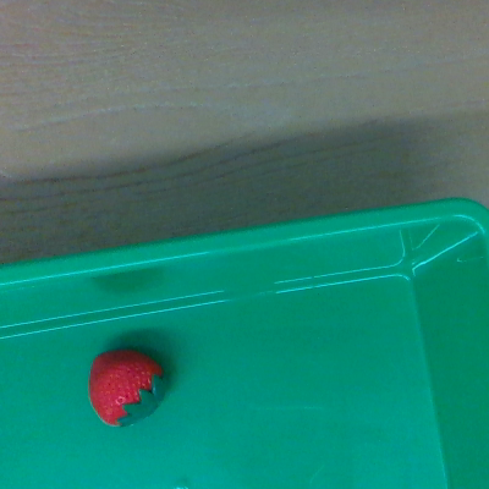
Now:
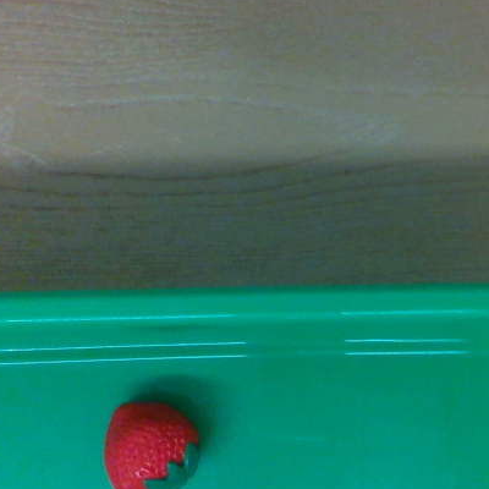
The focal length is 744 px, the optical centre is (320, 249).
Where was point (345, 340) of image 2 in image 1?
[270, 283]
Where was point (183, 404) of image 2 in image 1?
[149, 350]
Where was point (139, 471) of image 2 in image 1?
[118, 399]
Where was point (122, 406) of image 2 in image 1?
[99, 356]
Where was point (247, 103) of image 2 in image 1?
[167, 106]
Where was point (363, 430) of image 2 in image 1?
[294, 351]
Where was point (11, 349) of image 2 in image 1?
[5, 326]
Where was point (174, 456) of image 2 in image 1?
[143, 384]
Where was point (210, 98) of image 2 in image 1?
[137, 106]
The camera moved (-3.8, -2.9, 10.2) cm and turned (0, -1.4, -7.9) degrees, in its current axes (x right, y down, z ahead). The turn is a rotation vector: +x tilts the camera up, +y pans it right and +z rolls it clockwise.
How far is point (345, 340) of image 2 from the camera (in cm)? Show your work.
Same point in image 1: (270, 283)
Lens distortion: small
With the camera's turn undone = (270, 283) rotated by (0, 1.4, 7.9) degrees = (284, 277)
Shift in y = 277 − 340 = -63 px
Pixels from centre = 277 − 249 = 28 px
Depth = (focal length × move down − pixels from centre × move ahead) / shift = (744 × (-2.9) − 28 × 10.2) / (-63) = (-2157.6 − 285.6) / (-63) = -2443.2 / (-63) = 38.8 cm
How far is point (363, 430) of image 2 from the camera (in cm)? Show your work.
Same point in image 1: (294, 351)
Lens distortion: small
With the camera's turn undone = (294, 351) rotated by (0, 1.4, 7.9) degrees = (298, 348)
Shift in y = 348 − 430 = -82 px
Pixels from centre = 348 − 249 = 99 px
Depth = (focal length × move down − pixels from centre × move ahead) / shift = (744 × (-2.9) − 99 × 10.2) / (-82) = (-2157.6 − 1009.8) / (-82) = -3167.4 / (-82) = 38.6 cm
